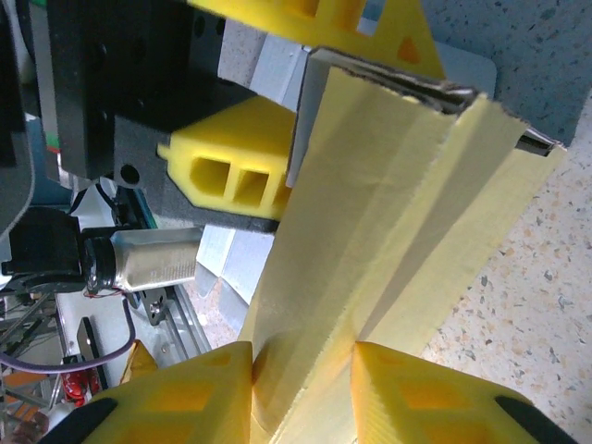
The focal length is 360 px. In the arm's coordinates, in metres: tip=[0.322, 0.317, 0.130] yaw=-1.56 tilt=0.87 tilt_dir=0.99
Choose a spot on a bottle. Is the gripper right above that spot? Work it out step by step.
Bottle: at (136, 259)
Going straight down, the gripper lands at: (302, 360)
Error right in the picture: about -0.232 m
Error up in the picture: about 0.005 m
Picture right, in the arm's axes = (cos(yaw), sin(yaw)) = (cos(-1.56), sin(-1.56)) = (0.011, -1.000)
Picture up, in the arm's axes = (-sin(yaw), cos(yaw)) = (1.000, 0.011)
Move = error right * picture right + error up * picture up = -0.232 * (0.011, -1.000) + 0.005 * (1.000, 0.011) = (0.002, 0.232) m
New position = tip + move = (0.322, 0.317) + (0.002, 0.232) = (0.324, 0.549) m
Distance to move = sqrt(0.002^2 + 0.232^2) = 0.232 m
Lined up (within 0.02 m)? 0.232 >= 0.02, so no
